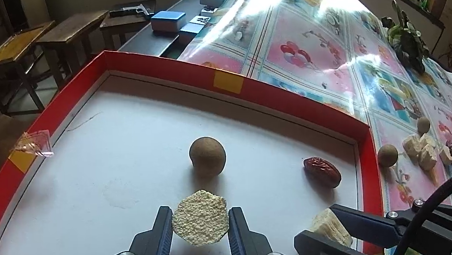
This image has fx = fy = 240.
Prompt: In a selfie-style mirrored version of this photo, is the dark red date on the left side?
[1] yes [2] no
Response: [1] yes

Prompt: In the camera image, which one lacks the other on its left side: the brown round fruit at (207, 156) or the dark red date?
[1] the brown round fruit [2] the dark red date
Response: [1] the brown round fruit

Prompt: To push the red-rimmed tray at (294, 96) off the farther of the photo's left and right edges, which side of it do I poke, right or left?
[1] right [2] left
Response: [1] right

